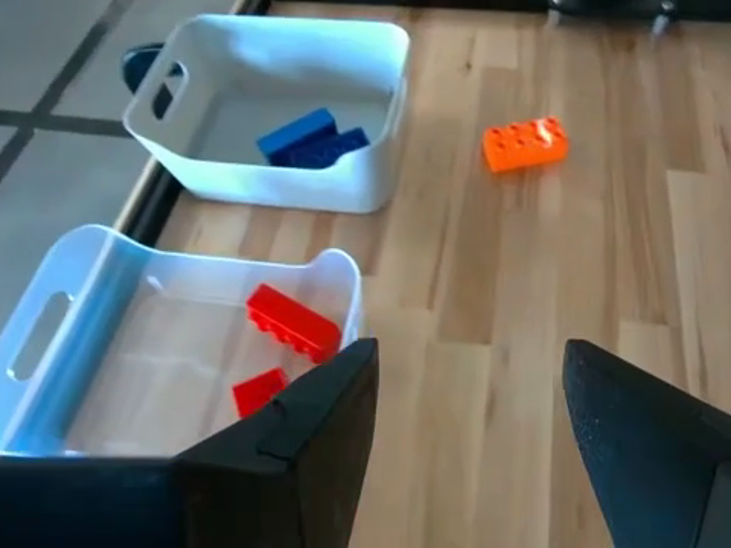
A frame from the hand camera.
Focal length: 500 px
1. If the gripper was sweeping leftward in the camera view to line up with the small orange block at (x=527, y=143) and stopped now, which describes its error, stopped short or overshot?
overshot
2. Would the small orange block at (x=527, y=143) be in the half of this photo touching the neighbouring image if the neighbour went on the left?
no
